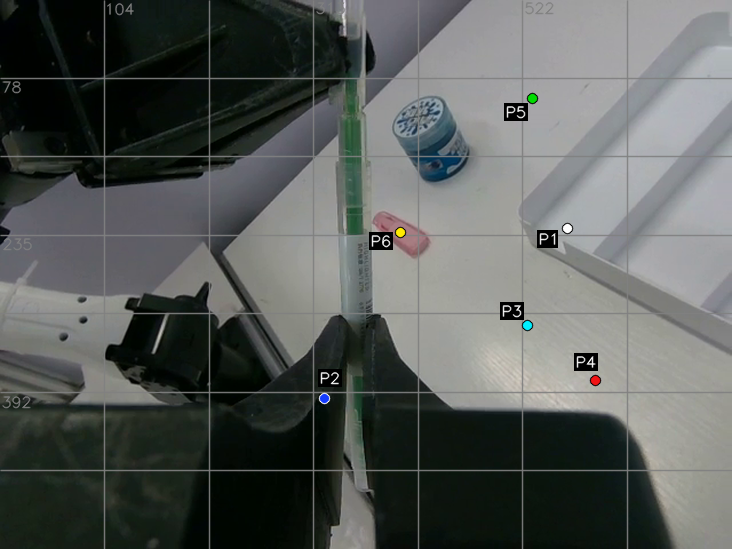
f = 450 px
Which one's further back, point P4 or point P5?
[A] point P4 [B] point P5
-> [B] point P5
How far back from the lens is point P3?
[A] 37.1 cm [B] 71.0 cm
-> [A] 37.1 cm
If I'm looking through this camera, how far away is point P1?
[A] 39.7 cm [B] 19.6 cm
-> [A] 39.7 cm
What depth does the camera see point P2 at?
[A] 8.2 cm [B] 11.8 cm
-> [A] 8.2 cm
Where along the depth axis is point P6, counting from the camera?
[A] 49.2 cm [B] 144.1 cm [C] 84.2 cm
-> [A] 49.2 cm
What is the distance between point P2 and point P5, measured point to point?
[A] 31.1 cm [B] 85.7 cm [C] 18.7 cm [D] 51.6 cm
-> [D] 51.6 cm
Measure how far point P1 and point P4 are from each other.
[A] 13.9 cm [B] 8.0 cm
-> [A] 13.9 cm
